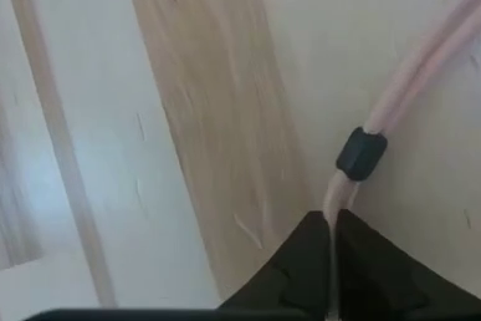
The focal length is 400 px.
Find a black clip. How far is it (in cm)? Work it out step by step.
Position in the image: (363, 154)
Edges: (348, 178), (372, 134)
Span in pixels = sqrt((372 - 348)^2 + (178 - 134)^2) = 50 px
Physical span: about 1.2 cm
Depth = focal length * physical span / span in pixels = 400 * 1.2 / 50 = 9.6 cm
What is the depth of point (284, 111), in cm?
11.0
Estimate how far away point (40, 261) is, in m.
0.135
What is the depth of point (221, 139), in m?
0.115
